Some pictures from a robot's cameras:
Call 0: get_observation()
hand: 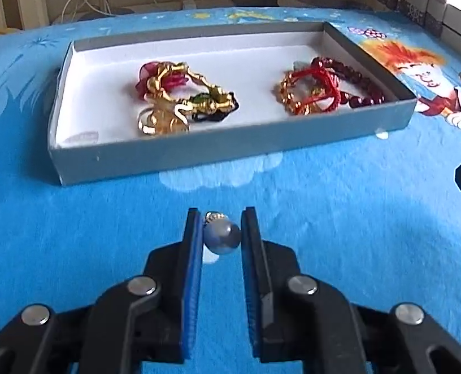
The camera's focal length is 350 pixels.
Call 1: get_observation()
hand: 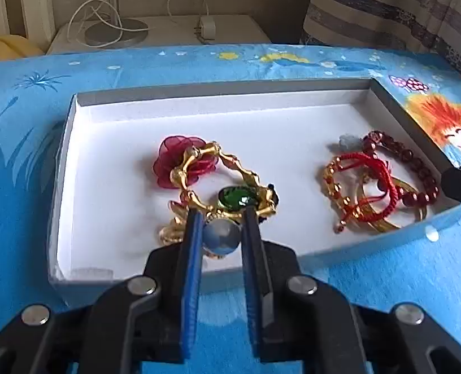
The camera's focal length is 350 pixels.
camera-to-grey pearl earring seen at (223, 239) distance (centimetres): 12.6
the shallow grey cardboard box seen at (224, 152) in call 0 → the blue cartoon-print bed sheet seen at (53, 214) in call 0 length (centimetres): 12.2
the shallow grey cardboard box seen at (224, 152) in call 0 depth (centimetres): 24.0
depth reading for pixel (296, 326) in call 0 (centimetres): 7.6
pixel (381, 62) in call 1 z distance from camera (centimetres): 43.3
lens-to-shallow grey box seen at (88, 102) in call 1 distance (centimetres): 26.8
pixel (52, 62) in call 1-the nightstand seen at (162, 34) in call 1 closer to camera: pixel (52, 62) in call 1
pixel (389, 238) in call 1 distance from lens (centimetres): 20.7
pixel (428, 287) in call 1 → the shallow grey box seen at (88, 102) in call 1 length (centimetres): 29.9
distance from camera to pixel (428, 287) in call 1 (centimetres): 20.9
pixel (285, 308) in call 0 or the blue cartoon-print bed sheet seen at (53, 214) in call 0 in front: pixel (285, 308) in call 0
